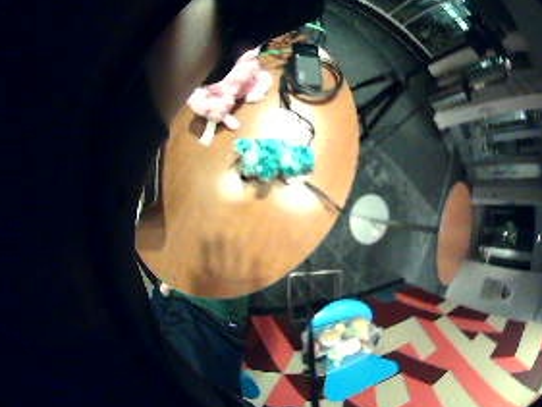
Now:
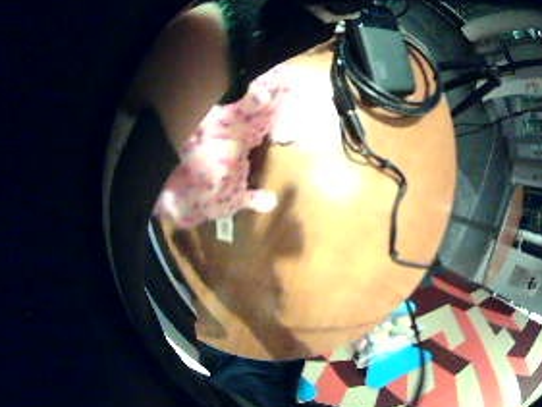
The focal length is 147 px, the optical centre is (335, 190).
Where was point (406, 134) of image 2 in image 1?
[318, 110]
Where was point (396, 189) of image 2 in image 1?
[308, 136]
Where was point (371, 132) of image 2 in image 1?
[296, 106]
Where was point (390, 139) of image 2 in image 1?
[307, 111]
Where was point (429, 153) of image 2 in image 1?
[334, 122]
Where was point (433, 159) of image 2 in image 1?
[338, 126]
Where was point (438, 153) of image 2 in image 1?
[343, 124]
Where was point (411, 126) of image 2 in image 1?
[323, 107]
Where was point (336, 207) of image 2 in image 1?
[269, 137]
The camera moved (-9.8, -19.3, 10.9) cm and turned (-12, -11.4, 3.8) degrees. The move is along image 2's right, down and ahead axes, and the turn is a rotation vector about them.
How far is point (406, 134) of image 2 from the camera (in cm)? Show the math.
Same point in image 1: (318, 110)
Lens distortion: too large to triangulate
Depth by eye ≈ 19.1 cm
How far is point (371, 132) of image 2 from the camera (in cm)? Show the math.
Same point in image 1: (296, 106)
Lens distortion: too large to triangulate
Depth by eye ≈ 17.9 cm
